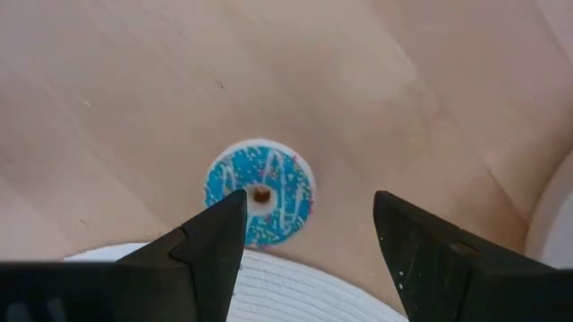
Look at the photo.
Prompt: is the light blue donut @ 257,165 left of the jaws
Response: Yep

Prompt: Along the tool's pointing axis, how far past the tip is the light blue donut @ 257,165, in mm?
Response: 17 millimetres

